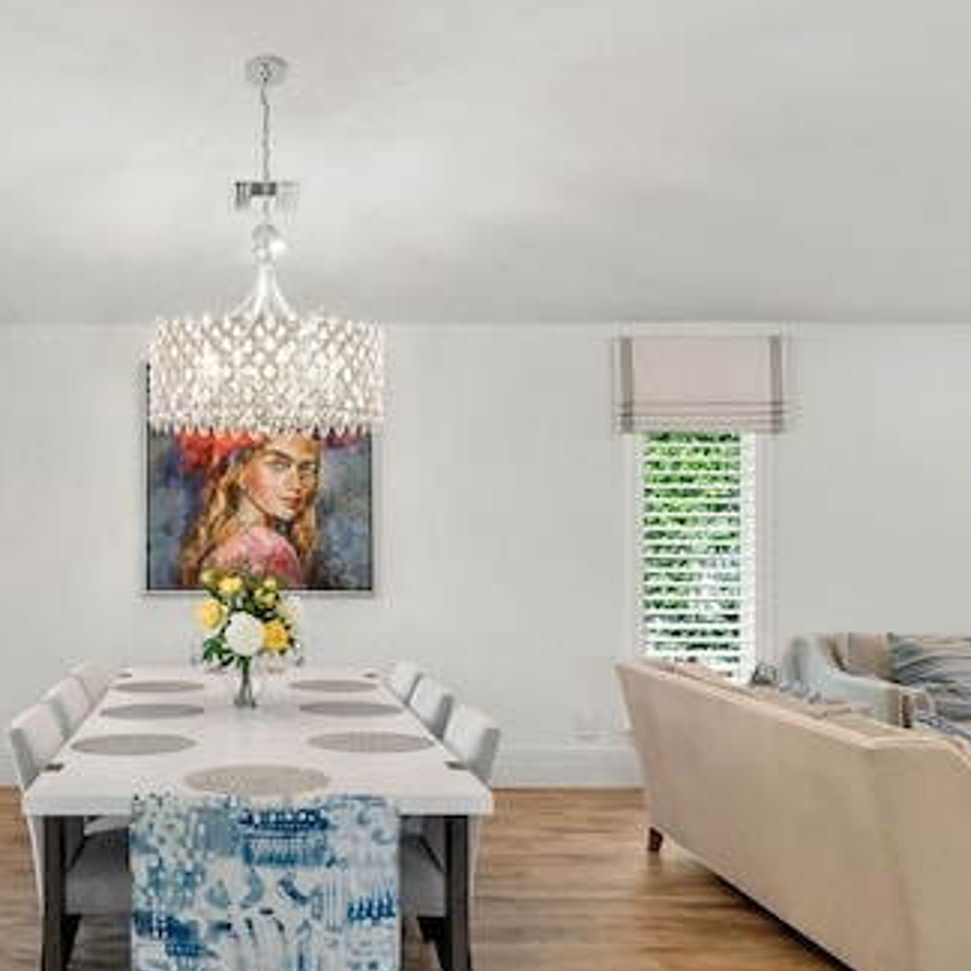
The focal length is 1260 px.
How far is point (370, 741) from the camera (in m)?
3.602
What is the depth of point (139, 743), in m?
3.591
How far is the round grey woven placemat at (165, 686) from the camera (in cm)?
485.5
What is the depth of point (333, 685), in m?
4.859
